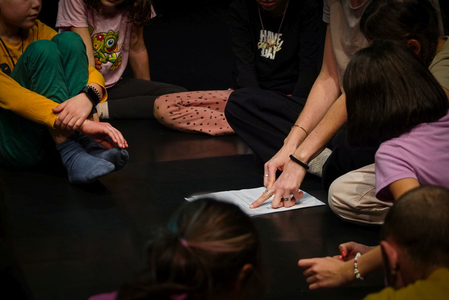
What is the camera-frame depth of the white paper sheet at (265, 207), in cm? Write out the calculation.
Edge pixels: (185, 198), (324, 204)
Actual size across the view ≈ 38.7 cm
Apparent size = √((324 - 185)² + (204 - 198)²) = 139 px
Focal length ≈ 1130 px
Distance = focal length × actual size / apparent size = 1130 × 38.7 / 139 = 314.6 cm
